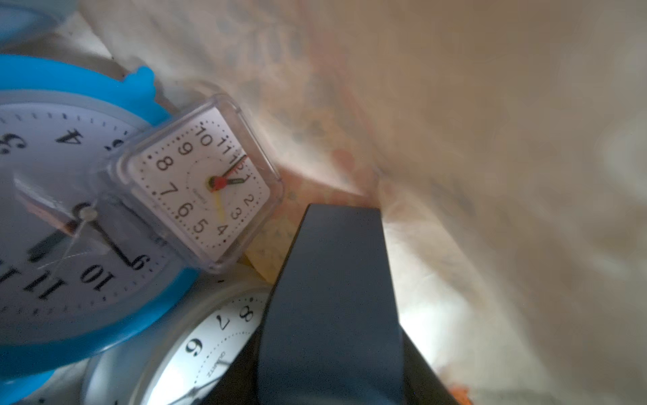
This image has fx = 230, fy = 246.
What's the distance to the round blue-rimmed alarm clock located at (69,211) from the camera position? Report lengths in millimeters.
It's 84 mm away.
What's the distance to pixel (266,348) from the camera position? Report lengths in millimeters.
It's 61 mm away.
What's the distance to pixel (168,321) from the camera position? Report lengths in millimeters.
It's 101 mm away.
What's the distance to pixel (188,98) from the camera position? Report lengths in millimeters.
It's 114 mm away.
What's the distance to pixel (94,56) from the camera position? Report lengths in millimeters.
It's 104 mm away.
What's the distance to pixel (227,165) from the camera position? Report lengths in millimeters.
It's 112 mm away.
